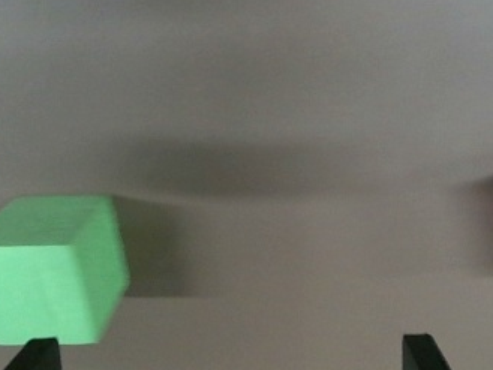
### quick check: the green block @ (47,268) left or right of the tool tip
left

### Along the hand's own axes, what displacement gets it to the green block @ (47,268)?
left 99 mm, down 22 mm and forward 121 mm

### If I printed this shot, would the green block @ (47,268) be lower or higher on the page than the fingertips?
higher

